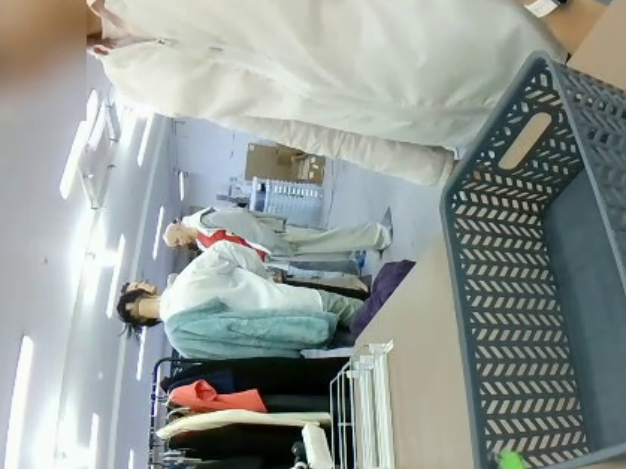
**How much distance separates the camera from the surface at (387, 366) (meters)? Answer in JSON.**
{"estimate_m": 0.990}

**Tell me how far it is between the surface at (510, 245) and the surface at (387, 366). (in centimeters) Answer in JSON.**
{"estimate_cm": 53.0}

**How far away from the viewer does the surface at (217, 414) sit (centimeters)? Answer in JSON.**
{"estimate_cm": 169.8}

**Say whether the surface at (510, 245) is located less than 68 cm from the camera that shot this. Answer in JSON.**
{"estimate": true}

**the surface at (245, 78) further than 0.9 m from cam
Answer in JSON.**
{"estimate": false}

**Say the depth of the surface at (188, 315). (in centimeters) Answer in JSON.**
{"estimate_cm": 199.1}

